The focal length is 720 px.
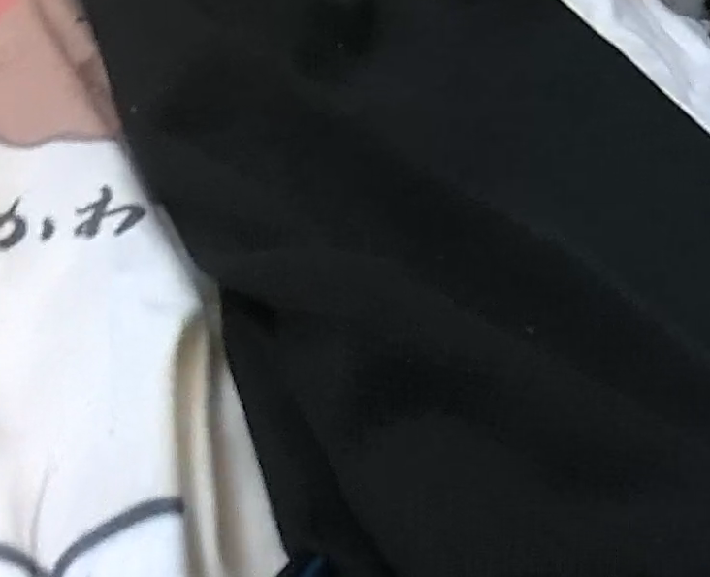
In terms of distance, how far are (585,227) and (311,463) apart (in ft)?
0.54

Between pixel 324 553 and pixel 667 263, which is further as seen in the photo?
pixel 667 263

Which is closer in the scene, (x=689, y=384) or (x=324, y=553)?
(x=324, y=553)

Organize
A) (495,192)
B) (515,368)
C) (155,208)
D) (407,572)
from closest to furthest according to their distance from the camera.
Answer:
(407,572), (515,368), (155,208), (495,192)

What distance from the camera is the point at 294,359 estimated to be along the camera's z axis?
16.7cm

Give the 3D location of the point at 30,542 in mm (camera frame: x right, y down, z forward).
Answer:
(-75, 54, 142)

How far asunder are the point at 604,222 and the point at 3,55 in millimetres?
237

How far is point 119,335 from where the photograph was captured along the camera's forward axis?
17.8cm

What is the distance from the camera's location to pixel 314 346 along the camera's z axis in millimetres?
165

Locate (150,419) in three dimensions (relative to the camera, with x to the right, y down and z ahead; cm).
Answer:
(-4.9, 3.0, 16.3)

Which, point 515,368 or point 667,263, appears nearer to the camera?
point 515,368

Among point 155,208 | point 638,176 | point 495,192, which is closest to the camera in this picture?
point 155,208

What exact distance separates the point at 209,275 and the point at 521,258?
10.2cm

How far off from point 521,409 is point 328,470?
0.05 meters

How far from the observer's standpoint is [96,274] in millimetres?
188

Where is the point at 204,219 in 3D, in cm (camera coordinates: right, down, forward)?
(-4.2, -1.9, 19.2)

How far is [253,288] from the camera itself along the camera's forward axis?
175 mm

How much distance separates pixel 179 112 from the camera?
0.21 meters

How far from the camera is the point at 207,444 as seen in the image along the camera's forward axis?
16.2cm

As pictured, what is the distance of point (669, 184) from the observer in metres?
0.31

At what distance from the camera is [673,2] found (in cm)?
50.9

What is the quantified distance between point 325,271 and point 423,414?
4.3cm
